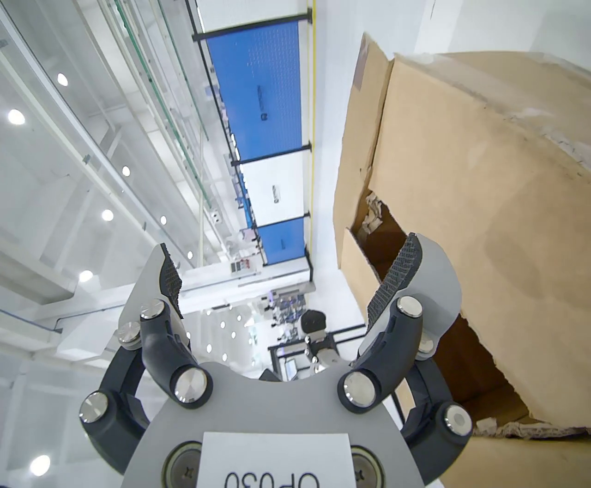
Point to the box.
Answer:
(461, 185)

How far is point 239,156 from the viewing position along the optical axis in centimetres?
308.0

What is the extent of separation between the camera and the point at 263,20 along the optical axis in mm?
2035

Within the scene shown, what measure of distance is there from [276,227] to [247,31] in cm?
295.8

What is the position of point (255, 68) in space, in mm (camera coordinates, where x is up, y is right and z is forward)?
(1792, -328, 2335)

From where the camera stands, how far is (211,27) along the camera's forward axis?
199.5 cm

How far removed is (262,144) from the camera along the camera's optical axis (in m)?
3.02

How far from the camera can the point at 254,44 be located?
2.17 m

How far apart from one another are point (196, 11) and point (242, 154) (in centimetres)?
152.2

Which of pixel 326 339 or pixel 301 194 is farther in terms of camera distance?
pixel 301 194

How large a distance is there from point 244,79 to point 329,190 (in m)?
1.58

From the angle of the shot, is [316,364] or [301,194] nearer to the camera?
[316,364]

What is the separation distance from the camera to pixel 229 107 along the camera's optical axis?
2.58 metres

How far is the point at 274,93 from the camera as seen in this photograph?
2568 mm

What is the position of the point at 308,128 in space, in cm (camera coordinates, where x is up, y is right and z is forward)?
(143.0, 31.4, 297.3)

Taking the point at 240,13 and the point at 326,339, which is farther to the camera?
the point at 240,13

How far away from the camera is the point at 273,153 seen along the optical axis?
124.01 inches

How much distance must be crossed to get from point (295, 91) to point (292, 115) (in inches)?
11.12
